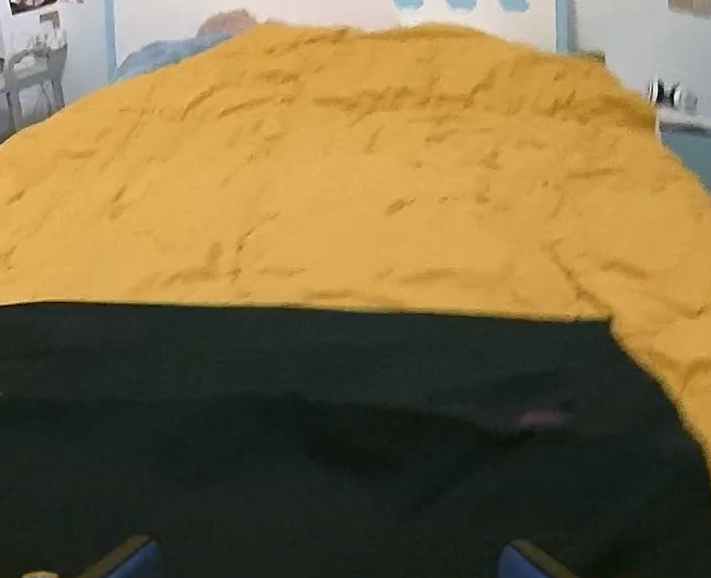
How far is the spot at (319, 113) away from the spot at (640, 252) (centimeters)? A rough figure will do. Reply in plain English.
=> Around 89 centimetres, point to point.
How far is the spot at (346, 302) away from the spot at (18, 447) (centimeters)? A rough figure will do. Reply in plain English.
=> Around 33 centimetres, point to point.
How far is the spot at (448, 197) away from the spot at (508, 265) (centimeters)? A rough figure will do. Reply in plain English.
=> Around 23 centimetres, point to point.
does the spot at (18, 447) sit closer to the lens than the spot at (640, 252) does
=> yes
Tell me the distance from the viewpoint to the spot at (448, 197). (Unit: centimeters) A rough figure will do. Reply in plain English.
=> 86 centimetres, roughly.
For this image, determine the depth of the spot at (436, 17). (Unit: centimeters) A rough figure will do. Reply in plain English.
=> It's 192 centimetres away.
